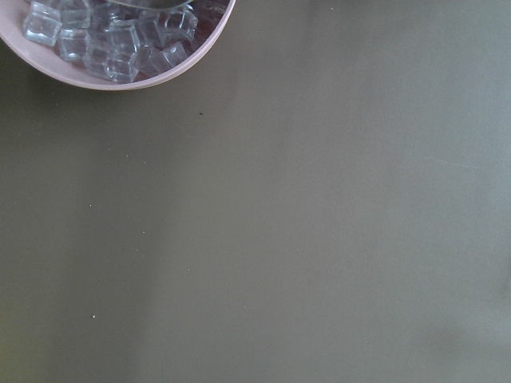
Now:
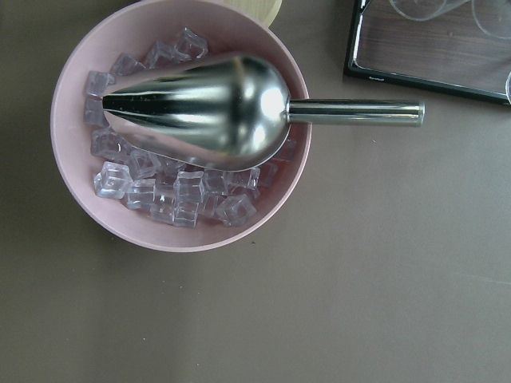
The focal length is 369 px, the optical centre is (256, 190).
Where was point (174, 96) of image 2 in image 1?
out of view
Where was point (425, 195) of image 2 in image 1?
[383, 69]
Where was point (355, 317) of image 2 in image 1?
[302, 193]
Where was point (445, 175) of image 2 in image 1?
[406, 48]
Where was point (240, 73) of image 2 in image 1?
out of view
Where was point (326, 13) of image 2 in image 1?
out of view
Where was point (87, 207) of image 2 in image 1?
[7, 39]
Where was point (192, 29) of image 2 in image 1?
out of view
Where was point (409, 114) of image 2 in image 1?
out of view
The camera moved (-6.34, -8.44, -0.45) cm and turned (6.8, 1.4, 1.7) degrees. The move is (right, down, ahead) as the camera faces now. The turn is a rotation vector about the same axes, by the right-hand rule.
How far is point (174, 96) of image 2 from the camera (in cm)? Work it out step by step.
In image 1: out of view, so can't triangulate
Depth by eye ≈ 27.8 cm
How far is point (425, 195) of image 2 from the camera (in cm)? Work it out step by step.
In image 1: (383, 69)
Lens distortion: small
With the camera's turn undone = (383, 69) rotated by (-6.8, -1.4, -1.7) degrees = (366, 113)
Disparity in y = 113 - 195 = -82 px
Pixels from centre = 113 - 190 = -77 px
Depth = (focal length × move down - pixels from centre × move ahead) / disparity = (369 × (-8.44) - (-77) × (-0.45)) / (-82) = (-3114.36 - 34.65) / (-82) = -3149.01 / (-82) = 38.4 cm
